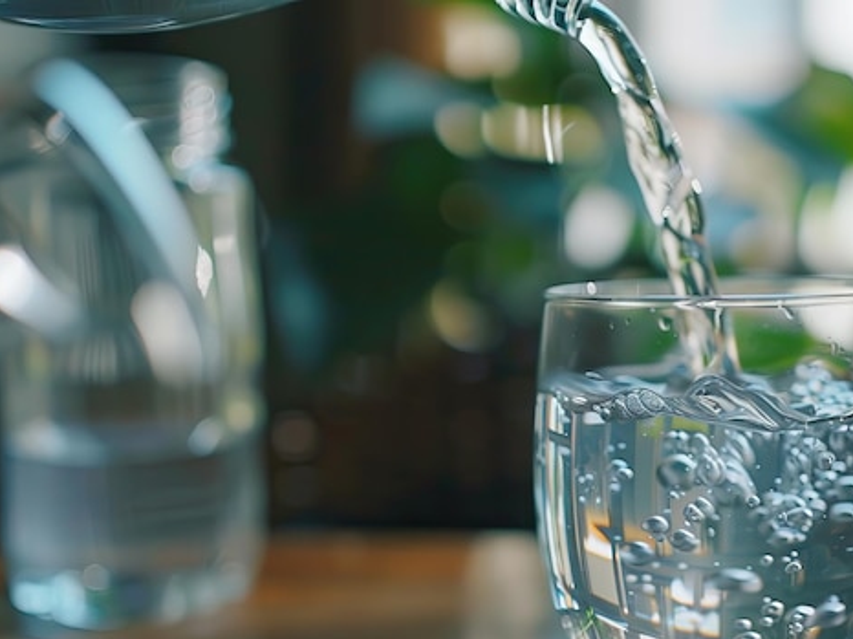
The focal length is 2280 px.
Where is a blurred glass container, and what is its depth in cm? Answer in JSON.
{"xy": [130, 374], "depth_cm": 64.2}
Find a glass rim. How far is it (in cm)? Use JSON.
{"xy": [733, 290], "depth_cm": 53.8}
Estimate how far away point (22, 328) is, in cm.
64.4
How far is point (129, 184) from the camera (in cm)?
64.0
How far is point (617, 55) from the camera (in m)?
0.513
